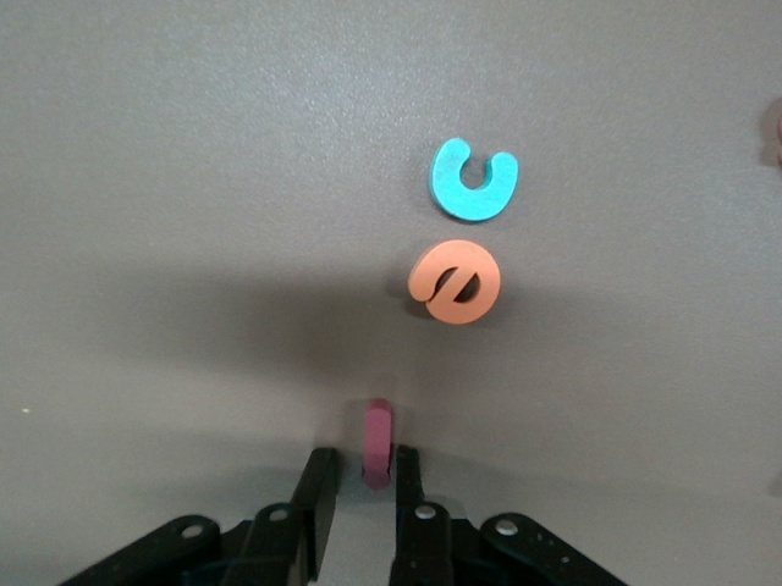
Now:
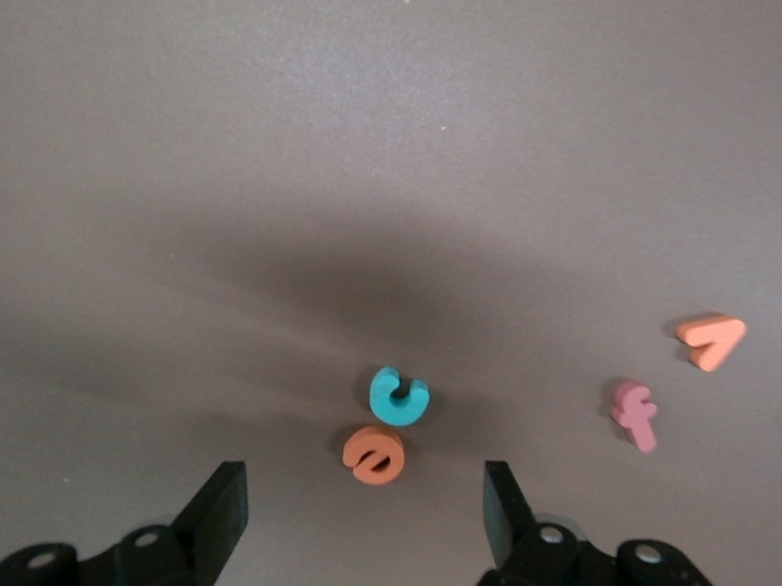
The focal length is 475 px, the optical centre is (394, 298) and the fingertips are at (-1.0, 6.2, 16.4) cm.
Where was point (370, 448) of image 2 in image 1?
[448, 265]
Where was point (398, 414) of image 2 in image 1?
[479, 201]
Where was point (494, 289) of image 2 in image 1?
out of view
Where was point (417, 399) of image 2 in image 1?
[501, 172]
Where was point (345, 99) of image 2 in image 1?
out of view
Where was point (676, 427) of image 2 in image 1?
out of view
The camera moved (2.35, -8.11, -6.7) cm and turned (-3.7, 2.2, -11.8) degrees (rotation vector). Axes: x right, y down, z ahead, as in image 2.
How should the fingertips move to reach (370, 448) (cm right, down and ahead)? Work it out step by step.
In image 1: (448, 265)
Lens distortion: small
With the camera's turn undone = (448, 265) rotated by (3.7, -2.2, 11.8) degrees = (439, 244)
Disparity in y = 244 - 448 = -204 px
Pixels from centre = 244 - 298 = -54 px
Depth = (focal length * move down - pixels from centre * move ahead) / disparity = (475 * (-8.11) - (-54) * (-6.7)) / (-204) = (-3852.25 - 361.8) / (-204) = -4214.05 / (-204) = 20.7 cm
Right of the camera = (x - centre x) * depth / focal length = (370 - 394) * 20.7 / 475 = -1.0 cm
Down from the camera = (y - centre y) * depth / focal length = (448 - 298) * 20.7 / 475 = 6.5 cm
From the fingertips = (right, down, depth) - fingertips = (-1.0, 6.5, 20.7) - (-1.0, 6.2, 16.4) = (0.0, 0.3, 4.3) cm
Between the fingers? no
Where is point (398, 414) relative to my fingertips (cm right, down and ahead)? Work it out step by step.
In image 1: (479, 201)
Lens distortion: small
With the camera's turn undone = (479, 201) rotated by (3.7, -2.2, 11.8) degrees = (483, 187)
Disparity in y = 187 - 414 = -227 px
Pixels from centre = 187 - 298 = -111 px
Depth = (focal length * move down - pixels from centre * move ahead) / disparity = (475 * (-8.11) - (-111) * (-6.7)) / (-227) = (-3852.25 - 743.7) / (-227) = -4595.95 / (-227) = 20.2 cm
Right of the camera = (x - centre x) * depth / focal length = (398 - 394) * 20.2 / 475 = 0.2 cm
Down from the camera = (y - centre y) * depth / focal length = (414 - 298) * 20.2 / 475 = 4.9 cm
From the fingertips = (right, down, depth) - fingertips = (0.2, 4.9, 20.2) - (-1.0, 6.2, 16.4) = (1.2, -1.3, 3.8) cm
Between the fingers? no
